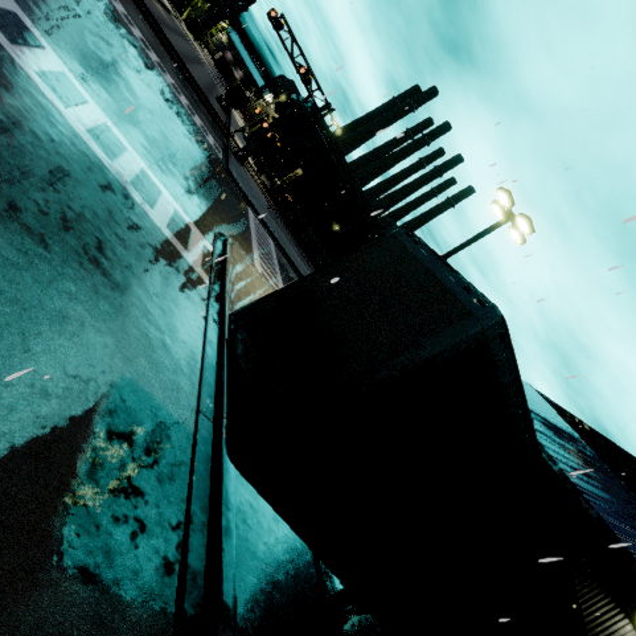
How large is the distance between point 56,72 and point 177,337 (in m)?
7.48

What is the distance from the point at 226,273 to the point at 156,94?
1252cm

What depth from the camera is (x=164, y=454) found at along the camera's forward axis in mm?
6434

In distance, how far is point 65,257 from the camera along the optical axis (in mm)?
6810

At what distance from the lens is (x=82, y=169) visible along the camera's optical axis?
8.91 metres

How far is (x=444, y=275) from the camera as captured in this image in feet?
15.1

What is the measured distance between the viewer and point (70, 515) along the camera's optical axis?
462 cm

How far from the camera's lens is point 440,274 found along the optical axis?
15.3 ft

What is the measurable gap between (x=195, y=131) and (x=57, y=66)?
47.5 ft

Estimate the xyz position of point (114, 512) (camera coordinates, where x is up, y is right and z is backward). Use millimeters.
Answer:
(-2116, -2211, -5113)

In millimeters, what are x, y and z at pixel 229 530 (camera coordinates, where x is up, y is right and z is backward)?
(-2928, -1186, -6303)

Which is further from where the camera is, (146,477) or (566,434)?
(566,434)

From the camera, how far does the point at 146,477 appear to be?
230 inches

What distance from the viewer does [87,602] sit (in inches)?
170

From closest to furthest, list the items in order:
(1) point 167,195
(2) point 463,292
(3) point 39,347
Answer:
(2) point 463,292 < (3) point 39,347 < (1) point 167,195

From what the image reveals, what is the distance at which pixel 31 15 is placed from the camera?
11.0 metres

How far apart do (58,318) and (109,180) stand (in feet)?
16.8

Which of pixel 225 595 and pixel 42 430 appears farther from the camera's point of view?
pixel 225 595

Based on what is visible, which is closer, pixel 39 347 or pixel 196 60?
pixel 39 347

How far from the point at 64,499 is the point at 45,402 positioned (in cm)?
108

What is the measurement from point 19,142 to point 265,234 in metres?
20.1

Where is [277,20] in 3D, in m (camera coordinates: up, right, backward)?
(21.84, -2.90, -29.70)

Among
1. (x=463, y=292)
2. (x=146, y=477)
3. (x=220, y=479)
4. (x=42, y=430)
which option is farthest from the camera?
(x=220, y=479)
